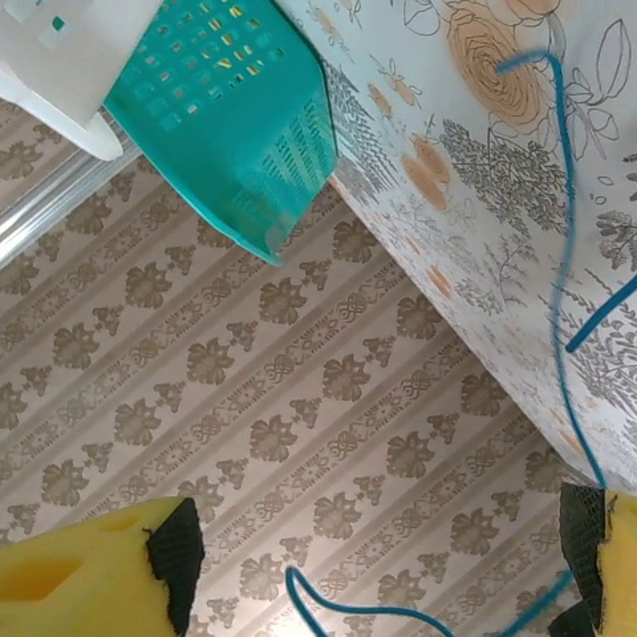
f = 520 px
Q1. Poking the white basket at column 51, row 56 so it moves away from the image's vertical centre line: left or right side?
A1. Right

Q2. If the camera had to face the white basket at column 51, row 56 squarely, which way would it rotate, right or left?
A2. Left

